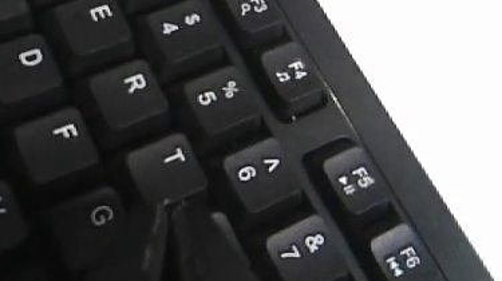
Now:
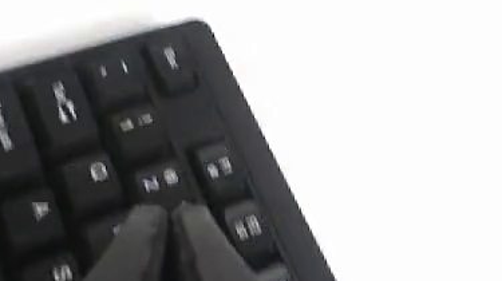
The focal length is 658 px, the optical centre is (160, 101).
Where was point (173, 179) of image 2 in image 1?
out of view
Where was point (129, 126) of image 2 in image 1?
out of view
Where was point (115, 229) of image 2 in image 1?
out of view
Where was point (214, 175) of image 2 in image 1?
out of view
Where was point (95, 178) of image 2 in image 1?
out of view
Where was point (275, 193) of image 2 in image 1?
out of view
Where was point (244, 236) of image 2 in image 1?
out of view
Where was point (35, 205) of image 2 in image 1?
out of view
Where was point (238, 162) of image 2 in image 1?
out of view
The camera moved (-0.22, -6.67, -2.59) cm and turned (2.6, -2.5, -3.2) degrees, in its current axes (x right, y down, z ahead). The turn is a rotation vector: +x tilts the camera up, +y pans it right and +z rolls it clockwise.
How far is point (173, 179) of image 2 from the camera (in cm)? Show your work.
Match in image 1: out of view, so can't triangulate
Estimated depth ≈ 19.3 cm
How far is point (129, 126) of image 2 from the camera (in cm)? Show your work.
Match in image 1: out of view, so can't triangulate
Estimated depth ≈ 19.9 cm
